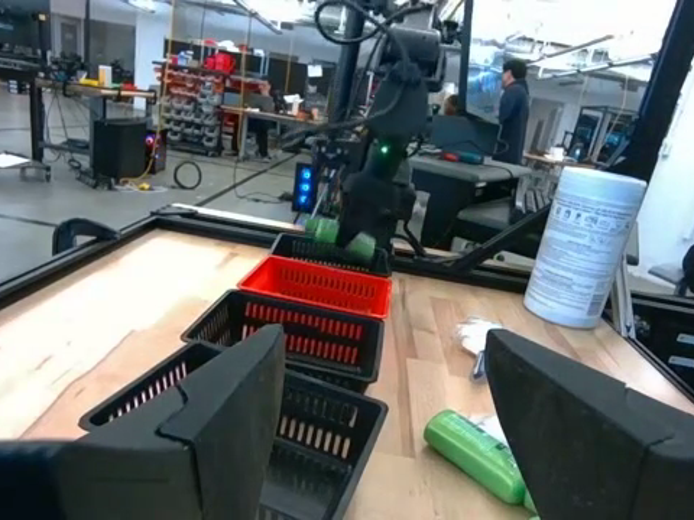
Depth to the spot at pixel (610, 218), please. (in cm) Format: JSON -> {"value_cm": 61.0}
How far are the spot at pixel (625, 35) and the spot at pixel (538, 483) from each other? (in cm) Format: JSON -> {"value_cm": 360.7}
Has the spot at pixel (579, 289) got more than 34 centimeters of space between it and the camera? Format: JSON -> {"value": true}
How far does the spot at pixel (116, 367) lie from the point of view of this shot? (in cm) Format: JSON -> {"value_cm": 37.6}
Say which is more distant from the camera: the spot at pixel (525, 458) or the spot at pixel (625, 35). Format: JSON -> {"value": "spot at pixel (625, 35)"}
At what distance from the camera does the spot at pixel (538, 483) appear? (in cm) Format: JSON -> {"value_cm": 8.4}
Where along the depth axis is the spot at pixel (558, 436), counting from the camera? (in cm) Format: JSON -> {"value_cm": 7.7}
